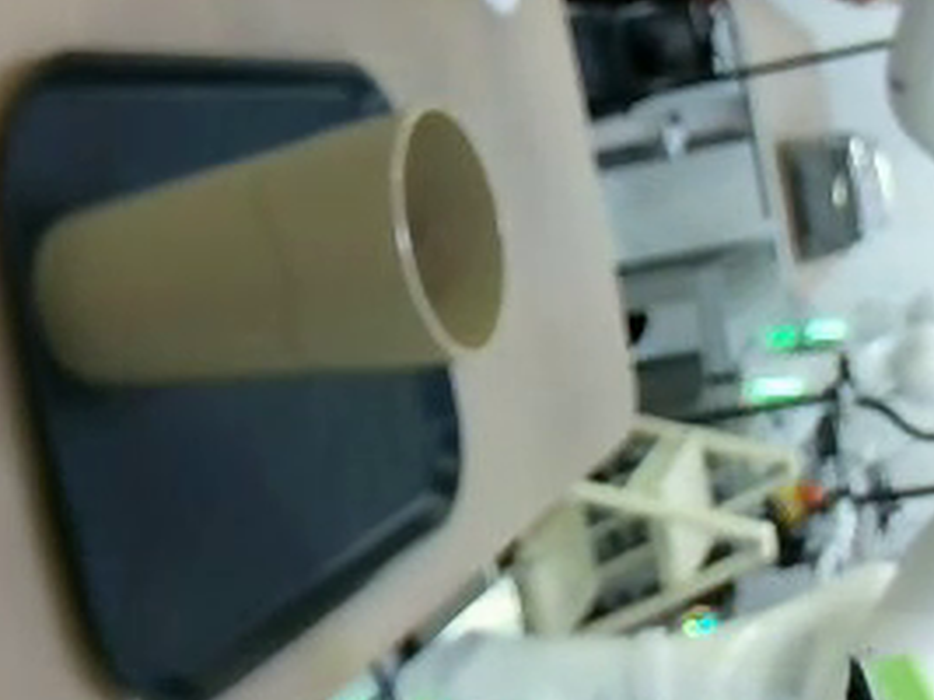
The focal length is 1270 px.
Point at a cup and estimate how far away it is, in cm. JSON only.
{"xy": [337, 253], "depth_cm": 38.9}
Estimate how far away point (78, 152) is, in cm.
49.1
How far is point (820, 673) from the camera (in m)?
0.868
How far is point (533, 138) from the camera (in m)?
0.983
